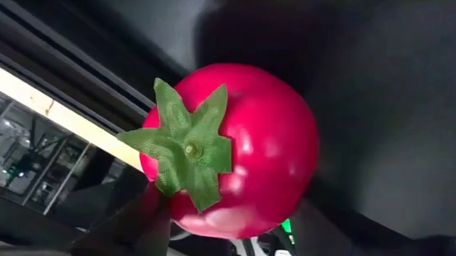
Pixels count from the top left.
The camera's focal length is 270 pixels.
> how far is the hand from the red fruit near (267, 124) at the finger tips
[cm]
4.0 cm.
